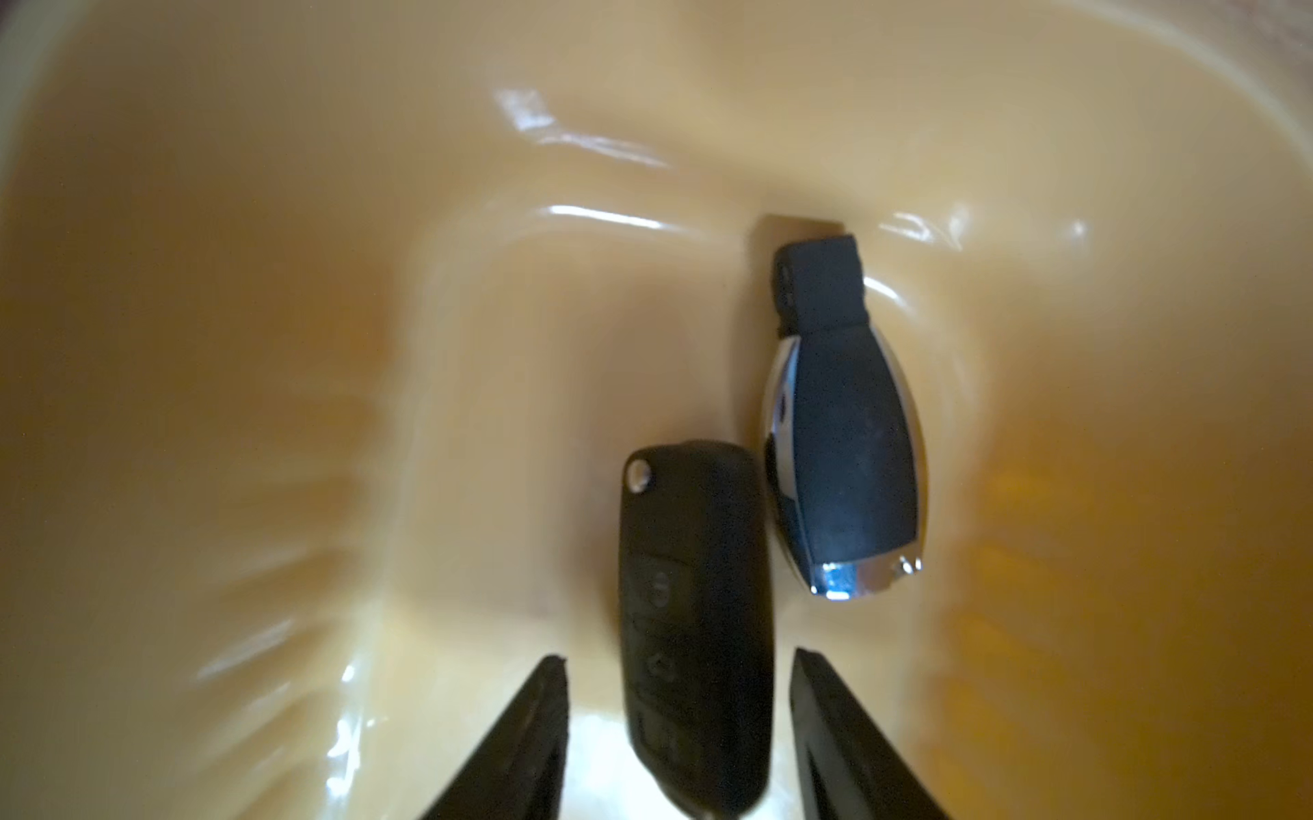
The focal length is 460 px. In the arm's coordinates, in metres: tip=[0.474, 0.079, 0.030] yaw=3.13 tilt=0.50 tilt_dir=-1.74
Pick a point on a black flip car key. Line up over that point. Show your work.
Black flip car key: pixel (693, 603)
Where the gripper would land: (673, 675)
Offset right in the picture: about 0.003 m
Offset up in the picture: about 0.018 m
Picture right, in the arm's axes = (cos(yaw), sin(yaw)) = (cos(3.13), sin(3.13)) = (-1.000, 0.012)
Picture up, in the arm's axes = (-sin(yaw), cos(yaw)) = (-0.012, -1.000)
Move = offset right * picture right + offset up * picture up = 0.003 * (-1.000, 0.012) + 0.018 * (-0.012, -1.000) = (-0.003, -0.018) m
Goal = tip + move = (0.474, 0.079) + (-0.003, -0.018) = (0.471, 0.061) m
Distance to move = sqrt((-0.003)^2 + (-0.018)^2) = 0.018 m
Lined up before the move (within 0.02 m)? 0.018 < 0.02, so yes
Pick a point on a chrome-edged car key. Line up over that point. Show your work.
Chrome-edged car key: pixel (846, 454)
Where the gripper would land: (673, 675)
Offset right in the picture: about 0.038 m
Offset up in the picture: about 0.042 m
Picture right, in the arm's axes = (cos(yaw), sin(yaw)) = (cos(3.13), sin(3.13)) = (-1.000, 0.012)
Picture up, in the arm's axes = (-sin(yaw), cos(yaw)) = (-0.012, -1.000)
Move = offset right * picture right + offset up * picture up = 0.038 * (-1.000, 0.012) + 0.042 * (-0.012, -1.000) = (-0.039, -0.042) m
Goal = tip + move = (0.474, 0.079) + (-0.039, -0.042) = (0.435, 0.037) m
Distance to move = sqrt((-0.039)^2 + (-0.042)^2) = 0.057 m
Lined up before the move (within 0.02 m)? 0.057 >= 0.02, so no
